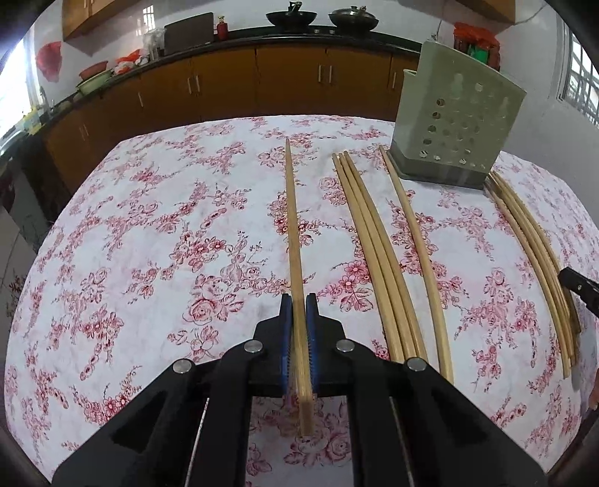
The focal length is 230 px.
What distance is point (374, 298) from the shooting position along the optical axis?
13.3 cm

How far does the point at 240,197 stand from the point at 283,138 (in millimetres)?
115

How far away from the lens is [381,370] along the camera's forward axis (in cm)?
6.0

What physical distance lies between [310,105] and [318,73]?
0.676ft

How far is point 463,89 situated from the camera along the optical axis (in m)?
0.127

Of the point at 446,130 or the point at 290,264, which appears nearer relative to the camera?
the point at 290,264

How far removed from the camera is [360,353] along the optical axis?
6.9 cm

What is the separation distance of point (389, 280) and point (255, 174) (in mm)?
152

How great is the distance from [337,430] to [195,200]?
198 millimetres

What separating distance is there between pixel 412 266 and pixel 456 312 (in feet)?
0.151

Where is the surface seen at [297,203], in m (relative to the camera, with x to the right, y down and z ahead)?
(-0.001, -0.032, 0.184)

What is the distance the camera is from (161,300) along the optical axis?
5.05 inches

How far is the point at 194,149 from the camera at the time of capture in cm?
25.0

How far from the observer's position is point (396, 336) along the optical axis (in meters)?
0.114

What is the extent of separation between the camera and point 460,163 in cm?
19.2

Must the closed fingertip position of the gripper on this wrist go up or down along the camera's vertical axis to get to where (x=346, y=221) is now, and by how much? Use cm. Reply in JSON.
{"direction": "up", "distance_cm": 5.1}

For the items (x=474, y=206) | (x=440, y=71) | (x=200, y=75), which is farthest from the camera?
(x=200, y=75)

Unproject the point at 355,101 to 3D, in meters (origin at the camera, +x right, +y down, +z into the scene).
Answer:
(0.332, -0.836, 1.152)

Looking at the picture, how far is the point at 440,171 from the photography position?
0.204m

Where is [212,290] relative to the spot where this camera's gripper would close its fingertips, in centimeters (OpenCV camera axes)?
(-5.3, -0.6, 0.4)

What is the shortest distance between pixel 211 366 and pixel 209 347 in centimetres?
5.3

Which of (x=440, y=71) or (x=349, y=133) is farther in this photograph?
(x=349, y=133)

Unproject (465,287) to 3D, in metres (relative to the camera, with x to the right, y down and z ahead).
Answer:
(0.122, 0.032, 0.134)

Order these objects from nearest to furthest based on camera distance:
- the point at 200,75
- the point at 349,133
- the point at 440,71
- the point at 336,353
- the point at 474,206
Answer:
the point at 336,353 → the point at 440,71 → the point at 474,206 → the point at 349,133 → the point at 200,75

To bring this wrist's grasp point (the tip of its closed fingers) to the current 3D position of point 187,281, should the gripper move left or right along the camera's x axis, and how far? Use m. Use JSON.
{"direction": "left", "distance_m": 0.073}

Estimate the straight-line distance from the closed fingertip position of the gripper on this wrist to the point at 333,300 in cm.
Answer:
2.1

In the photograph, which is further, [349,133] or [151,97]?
[151,97]
